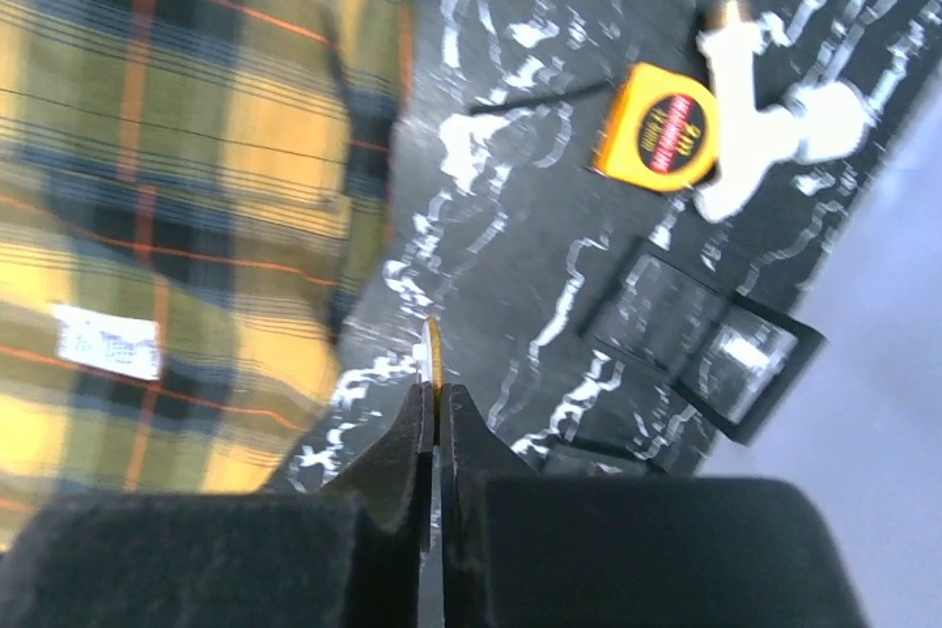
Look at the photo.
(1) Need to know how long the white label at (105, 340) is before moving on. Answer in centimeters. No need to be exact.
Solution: 5
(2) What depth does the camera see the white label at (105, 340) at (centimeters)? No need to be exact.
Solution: 29
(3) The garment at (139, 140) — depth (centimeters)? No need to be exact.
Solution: 24
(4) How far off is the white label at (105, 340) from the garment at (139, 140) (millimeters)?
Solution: 109
